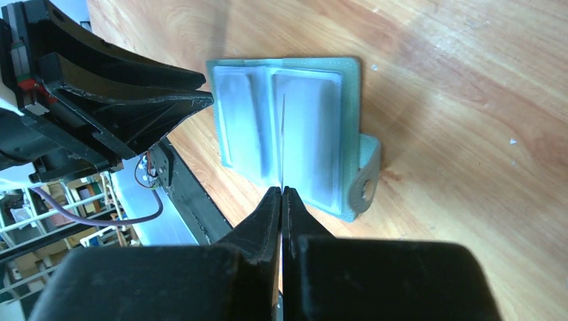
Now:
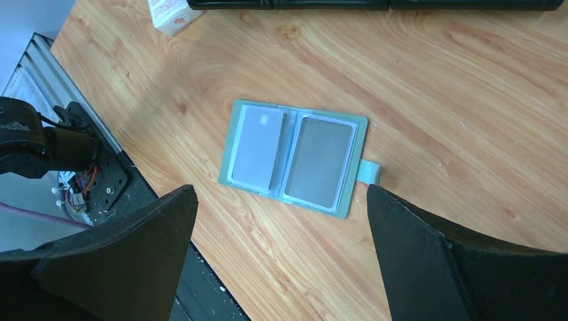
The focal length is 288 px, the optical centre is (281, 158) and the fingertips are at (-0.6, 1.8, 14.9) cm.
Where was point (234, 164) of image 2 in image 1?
[227, 143]
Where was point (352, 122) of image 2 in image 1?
[334, 72]
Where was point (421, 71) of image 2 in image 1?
out of view
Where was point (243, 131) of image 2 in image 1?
[222, 103]
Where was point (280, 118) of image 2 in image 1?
[247, 82]
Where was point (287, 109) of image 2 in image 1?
[253, 65]
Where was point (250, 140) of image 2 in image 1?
[231, 115]
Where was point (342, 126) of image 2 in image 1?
[320, 81]
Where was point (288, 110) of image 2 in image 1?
[254, 68]
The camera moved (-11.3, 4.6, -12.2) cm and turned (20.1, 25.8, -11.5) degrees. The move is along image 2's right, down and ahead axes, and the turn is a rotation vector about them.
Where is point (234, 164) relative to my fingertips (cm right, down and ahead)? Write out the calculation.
Same point in image 1: (227, 143)
Lens distortion: small
With the camera's turn undone = (227, 143) rotated by (-20.1, -25.8, 11.5) degrees = (56, 227)
Shift in x = 56 - 234 = -178 px
Pixels from centre = 56 - 281 = -225 px
Depth = (focal length * move right - pixels from centre * move ahead) / shift = (288 * (-11.3) - (-225) * (-12.2)) / (-178) = (-3254.4 - 2745) / (-178) = -5999.4 / (-178) = 33.7 cm
Right of the camera = (x - centre x) * depth / focal length = (234 - 281) * 33.7 / 288 = -5.5 cm
Down from the camera = (y - centre y) * depth / focal length = (164 - 158) * 33.7 / 288 = 0.7 cm
From the fingertips = (right, down, depth) - fingertips = (-5.5, 0.7, 33.7) - (-0.6, 1.8, 14.9) = (-4.9, -1.1, 18.8) cm
Between the fingers? no
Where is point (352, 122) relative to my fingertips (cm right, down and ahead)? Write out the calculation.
Same point in image 1: (334, 72)
Lens distortion: small
With the camera's turn undone = (334, 72) rotated by (-20.1, -25.8, 11.5) degrees = (207, 175)
Shift in x = 207 - 352 = -145 px
Pixels from centre = 207 - 281 = -74 px
Depth = (focal length * move right - pixels from centre * move ahead) / shift = (288 * (-11.3) - (-74) * (-12.2)) / (-145) = (-3254.4 - 902.8) / (-145) = -4157.2 / (-145) = 28.7 cm
Right of the camera = (x - centre x) * depth / focal length = (352 - 281) * 28.7 / 288 = 7.1 cm
Down from the camera = (y - centre y) * depth / focal length = (122 - 158) * 28.7 / 288 = -3.6 cm
From the fingertips = (right, down, depth) - fingertips = (7.1, -3.6, 28.7) - (-0.6, 1.8, 14.9) = (7.7, -5.4, 13.8) cm
Between the fingers? no
